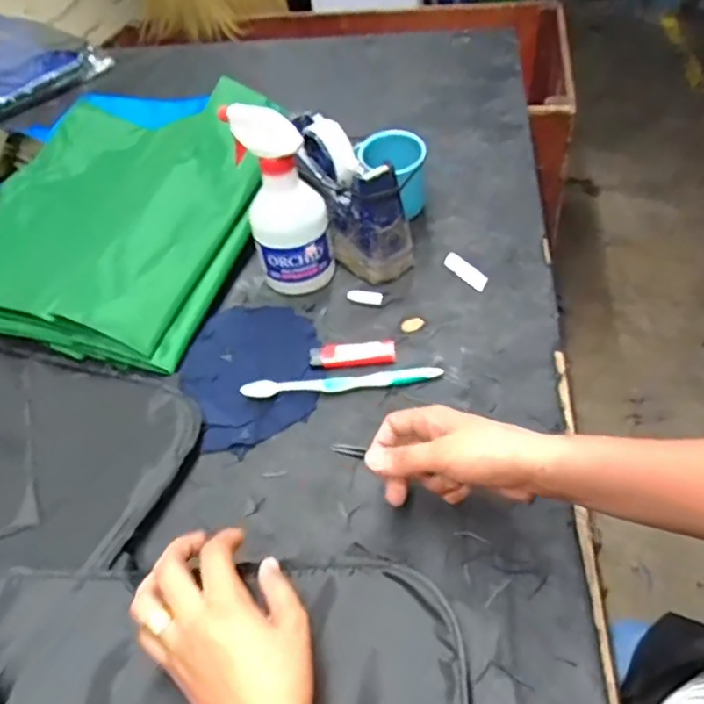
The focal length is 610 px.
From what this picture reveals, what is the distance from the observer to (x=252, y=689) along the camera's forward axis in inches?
12.64

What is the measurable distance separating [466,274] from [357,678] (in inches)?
16.43

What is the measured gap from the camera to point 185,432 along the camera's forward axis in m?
0.530

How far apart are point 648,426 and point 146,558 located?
130.3 cm

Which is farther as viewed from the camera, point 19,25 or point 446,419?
point 19,25

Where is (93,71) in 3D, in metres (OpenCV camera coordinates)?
(-0.472, -0.512, 1.117)

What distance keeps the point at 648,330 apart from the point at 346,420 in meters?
1.385

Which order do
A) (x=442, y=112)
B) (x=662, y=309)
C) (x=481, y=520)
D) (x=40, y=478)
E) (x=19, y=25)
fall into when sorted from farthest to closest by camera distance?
(x=662, y=309) → (x=19, y=25) → (x=442, y=112) → (x=40, y=478) → (x=481, y=520)

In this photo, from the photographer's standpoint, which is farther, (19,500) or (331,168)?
(331,168)

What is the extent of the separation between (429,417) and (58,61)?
3.310ft

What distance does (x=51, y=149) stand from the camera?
84.3 cm

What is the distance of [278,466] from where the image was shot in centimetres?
51.7

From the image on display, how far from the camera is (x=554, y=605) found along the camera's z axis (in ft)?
1.364

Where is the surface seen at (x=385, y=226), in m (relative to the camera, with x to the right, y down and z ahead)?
(0.034, -0.127, 0.617)

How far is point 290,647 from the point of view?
0.342m

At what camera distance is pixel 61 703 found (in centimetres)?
39.2

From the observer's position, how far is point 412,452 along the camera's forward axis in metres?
0.403

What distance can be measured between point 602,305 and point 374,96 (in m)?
1.109

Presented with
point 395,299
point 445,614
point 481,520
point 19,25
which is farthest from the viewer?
point 19,25

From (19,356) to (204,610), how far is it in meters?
0.407

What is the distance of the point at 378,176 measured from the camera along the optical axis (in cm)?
59.9

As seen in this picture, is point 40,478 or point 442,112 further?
point 442,112

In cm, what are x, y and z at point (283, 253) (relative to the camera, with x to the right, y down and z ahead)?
(-6.9, -10.0, 62.1)
